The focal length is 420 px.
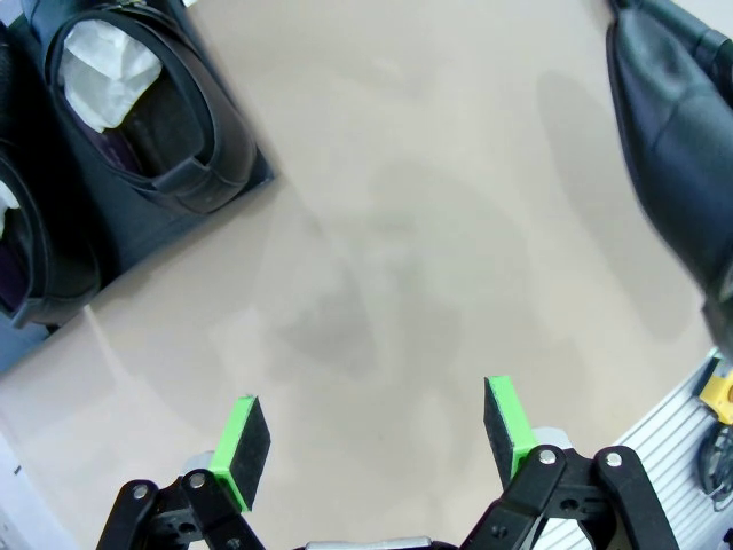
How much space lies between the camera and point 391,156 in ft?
1.090

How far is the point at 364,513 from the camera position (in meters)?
0.343

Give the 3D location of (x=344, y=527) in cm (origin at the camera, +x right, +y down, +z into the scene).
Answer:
(-2.3, 23.0, 34.4)

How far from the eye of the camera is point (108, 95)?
0.631ft

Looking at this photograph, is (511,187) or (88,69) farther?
(511,187)

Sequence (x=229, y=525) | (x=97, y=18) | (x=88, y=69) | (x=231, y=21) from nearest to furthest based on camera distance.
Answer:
(x=229, y=525)
(x=97, y=18)
(x=88, y=69)
(x=231, y=21)

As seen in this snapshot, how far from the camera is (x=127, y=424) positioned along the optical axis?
1.097 feet

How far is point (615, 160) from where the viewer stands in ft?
1.107

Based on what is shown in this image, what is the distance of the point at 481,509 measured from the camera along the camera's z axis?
0.347 m

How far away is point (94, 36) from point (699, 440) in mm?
860

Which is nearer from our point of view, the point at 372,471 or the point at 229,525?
the point at 229,525

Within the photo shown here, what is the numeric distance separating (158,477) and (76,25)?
37.7 cm

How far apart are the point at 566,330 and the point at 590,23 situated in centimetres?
31.9

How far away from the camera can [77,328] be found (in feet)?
1.081

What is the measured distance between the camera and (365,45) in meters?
0.327

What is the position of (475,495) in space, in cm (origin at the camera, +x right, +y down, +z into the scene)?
(10.0, 20.0, 34.6)

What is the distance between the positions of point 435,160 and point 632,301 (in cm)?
23.1

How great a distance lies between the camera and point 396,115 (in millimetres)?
331

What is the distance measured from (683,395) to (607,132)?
1.422 feet

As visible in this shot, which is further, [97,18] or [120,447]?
[120,447]

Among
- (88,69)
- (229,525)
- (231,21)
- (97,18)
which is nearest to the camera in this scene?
(229,525)

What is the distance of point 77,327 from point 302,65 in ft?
1.053

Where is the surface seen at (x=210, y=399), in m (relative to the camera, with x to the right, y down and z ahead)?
(-0.138, 0.102, 0.336)
